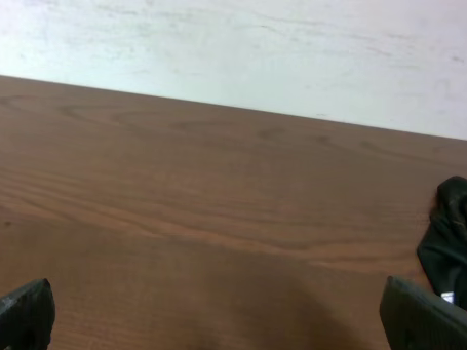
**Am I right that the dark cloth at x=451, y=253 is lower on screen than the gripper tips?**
No.

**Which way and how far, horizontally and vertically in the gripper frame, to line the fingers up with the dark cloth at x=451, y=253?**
The gripper should go 0.237 metres right and 0.131 metres down.

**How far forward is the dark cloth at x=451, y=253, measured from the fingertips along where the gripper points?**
It's 0.204 metres.

